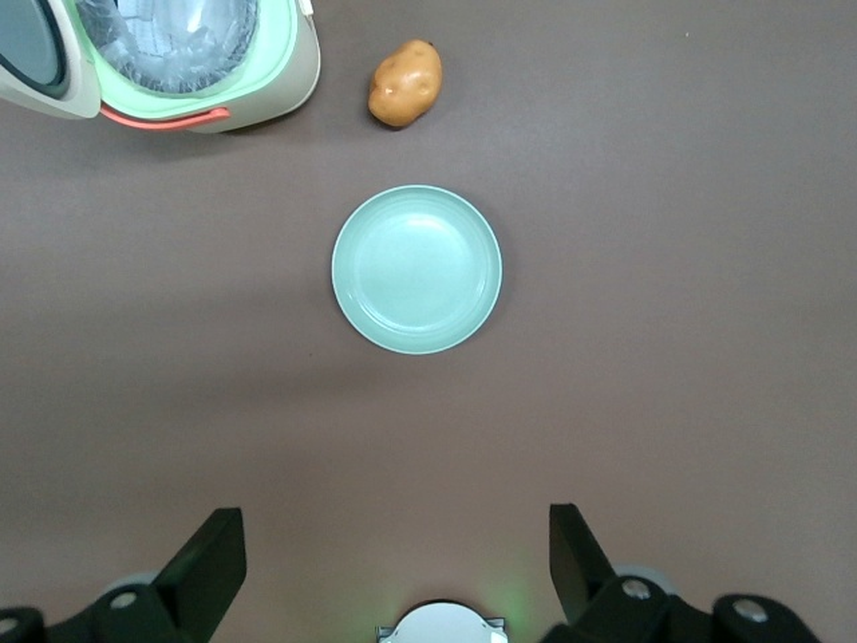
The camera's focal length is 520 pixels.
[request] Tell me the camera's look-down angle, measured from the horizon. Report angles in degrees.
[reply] 76
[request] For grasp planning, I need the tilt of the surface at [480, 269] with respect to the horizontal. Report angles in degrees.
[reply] 14
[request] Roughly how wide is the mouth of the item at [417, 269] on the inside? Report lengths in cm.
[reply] 18.4
